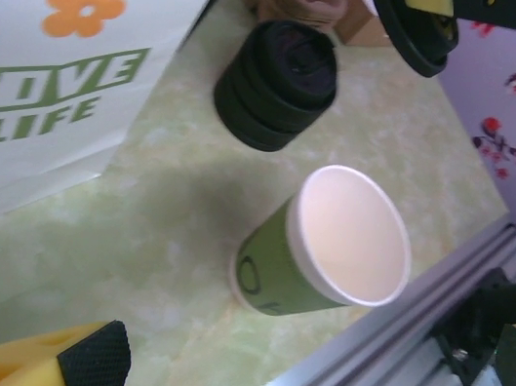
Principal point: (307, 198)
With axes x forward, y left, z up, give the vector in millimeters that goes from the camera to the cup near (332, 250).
265, -17, -35
